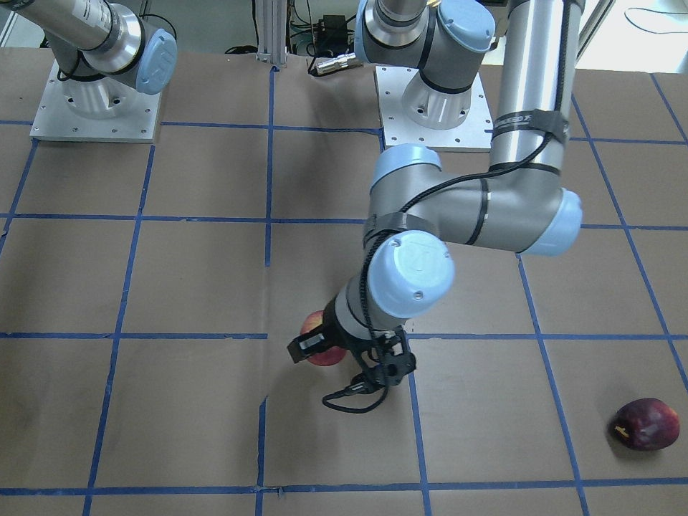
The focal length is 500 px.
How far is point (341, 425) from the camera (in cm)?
78.7
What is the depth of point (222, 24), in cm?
231.0
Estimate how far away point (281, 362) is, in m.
0.834
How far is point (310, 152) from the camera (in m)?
1.060
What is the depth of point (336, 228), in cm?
97.6
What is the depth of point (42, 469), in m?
0.734
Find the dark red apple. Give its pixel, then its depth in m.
(644, 423), 0.743 m
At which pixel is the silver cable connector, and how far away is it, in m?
(328, 65), 1.170 m
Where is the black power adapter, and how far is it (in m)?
(330, 31), 2.241 m
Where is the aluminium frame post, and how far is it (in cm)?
(271, 14), 108.9 cm
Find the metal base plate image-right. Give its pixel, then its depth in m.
(475, 132), 1.094 m
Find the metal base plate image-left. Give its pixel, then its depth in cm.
(52, 117), 106.3 cm
